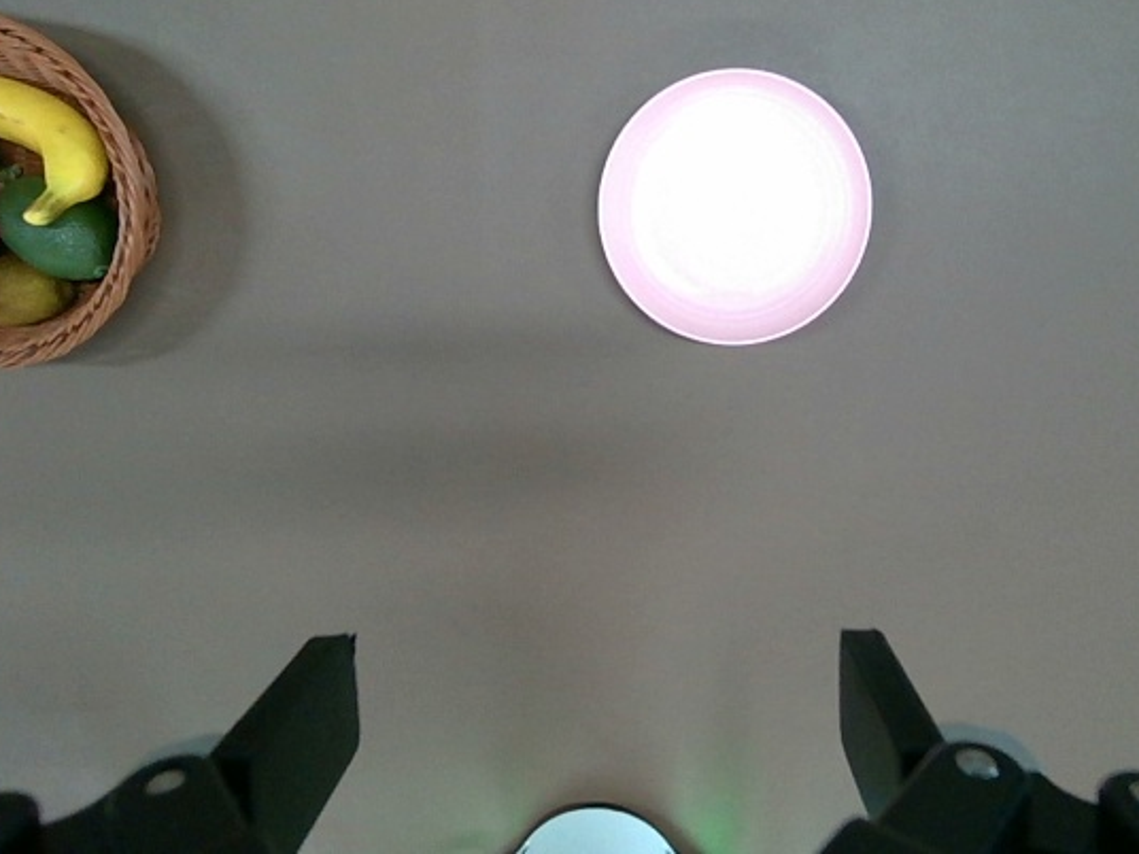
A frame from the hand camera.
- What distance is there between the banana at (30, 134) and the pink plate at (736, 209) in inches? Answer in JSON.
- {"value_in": 19.5}
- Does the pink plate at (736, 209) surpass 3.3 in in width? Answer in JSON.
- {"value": true}
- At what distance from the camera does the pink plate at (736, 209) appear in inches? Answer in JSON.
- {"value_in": 24.0}
